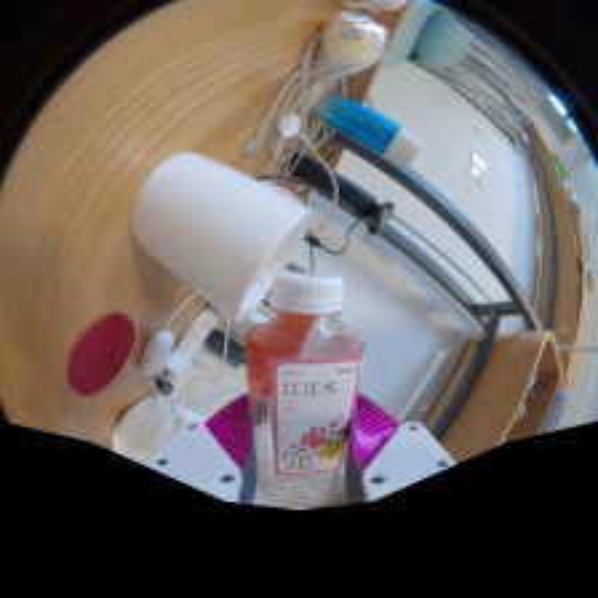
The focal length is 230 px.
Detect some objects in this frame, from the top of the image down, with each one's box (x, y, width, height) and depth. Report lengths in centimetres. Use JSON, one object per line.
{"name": "white cable", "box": [243, 69, 59, 86], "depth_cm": 16.4}
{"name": "white cable", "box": [267, 80, 61, 96], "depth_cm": 18.2}
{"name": "blue and white tube", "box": [312, 93, 110, 75], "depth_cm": 18.5}
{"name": "white cylindrical lamp", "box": [131, 152, 181, 168], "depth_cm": 9.3}
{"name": "white power strip", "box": [166, 307, 53, 91], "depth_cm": 28.0}

